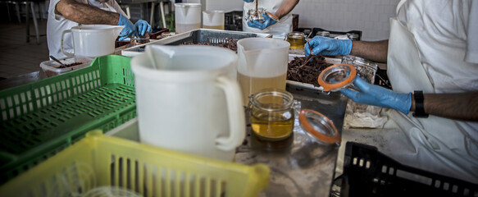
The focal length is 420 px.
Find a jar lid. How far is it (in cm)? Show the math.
Pixel: (319, 126)
Edge pixels: (300, 112), (339, 142)
Size in the image = √((339 - 300)² + (142 - 112)²) = 49 px
True size ≈ 10.2 cm
Distance = focal length × true size / size in the image = 420 × 10.2 / 49 = 87.4 cm
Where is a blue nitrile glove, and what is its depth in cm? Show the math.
Pixel: (378, 96)
Edge pixels: (340, 89), (411, 104)
Size in the image = √((411 - 340)² + (104 - 89)²) = 73 px
True size ≈ 18.0 cm
Distance = focal length × true size / size in the image = 420 × 18.0 / 73 = 103.6 cm
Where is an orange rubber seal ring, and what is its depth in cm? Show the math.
Pixel: (315, 131)
Edge pixels: (298, 114), (340, 142)
Size in the image = √((340 - 298)² + (142 - 114)²) = 50 px
True size ≈ 10.0 cm
Distance = focal length × true size / size in the image = 420 × 10.0 / 50 = 84.0 cm
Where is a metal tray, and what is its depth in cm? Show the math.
Pixel: (195, 38)
Edge pixels: (121, 52), (269, 34)
Size in the image = √((269 - 121)² + (52 - 34)²) = 149 px
True size ≈ 52.4 cm
Distance = focal length × true size / size in the image = 420 × 52.4 / 149 = 147.7 cm
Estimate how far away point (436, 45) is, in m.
1.099
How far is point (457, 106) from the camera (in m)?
1.001
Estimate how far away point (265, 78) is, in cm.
95.6
